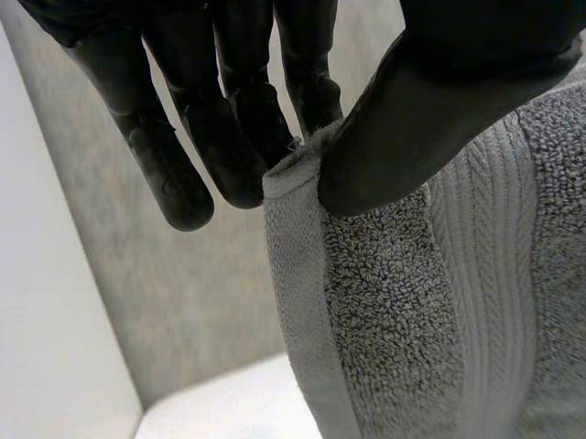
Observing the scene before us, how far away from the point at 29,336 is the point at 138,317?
224mm

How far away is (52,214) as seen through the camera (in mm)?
562

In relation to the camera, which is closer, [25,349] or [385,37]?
[25,349]

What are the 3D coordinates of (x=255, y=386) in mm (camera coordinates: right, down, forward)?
(-65, 275, 600)

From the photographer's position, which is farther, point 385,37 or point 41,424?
point 385,37

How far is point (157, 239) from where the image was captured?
0.644 meters

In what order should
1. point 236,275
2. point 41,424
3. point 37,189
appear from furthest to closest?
point 236,275 → point 37,189 → point 41,424

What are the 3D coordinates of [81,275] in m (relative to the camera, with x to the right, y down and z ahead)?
(-0.351, 0.088, 0.589)

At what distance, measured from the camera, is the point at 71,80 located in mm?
605

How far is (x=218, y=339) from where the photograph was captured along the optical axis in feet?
2.204

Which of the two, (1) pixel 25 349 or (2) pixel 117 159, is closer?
(1) pixel 25 349

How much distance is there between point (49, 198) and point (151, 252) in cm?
18.0

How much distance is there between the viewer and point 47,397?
0.424m

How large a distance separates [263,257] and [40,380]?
1.223ft

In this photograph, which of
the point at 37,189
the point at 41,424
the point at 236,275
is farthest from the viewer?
the point at 236,275

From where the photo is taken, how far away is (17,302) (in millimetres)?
428

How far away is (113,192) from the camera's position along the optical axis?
0.628m

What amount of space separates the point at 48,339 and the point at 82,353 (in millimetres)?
73

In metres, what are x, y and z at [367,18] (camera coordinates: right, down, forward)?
(0.141, -0.391, 0.683)

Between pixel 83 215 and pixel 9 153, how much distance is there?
15.0 cm

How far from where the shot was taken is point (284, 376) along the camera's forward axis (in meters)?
0.601

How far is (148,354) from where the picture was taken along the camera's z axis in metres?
0.652

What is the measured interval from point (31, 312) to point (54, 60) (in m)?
0.421
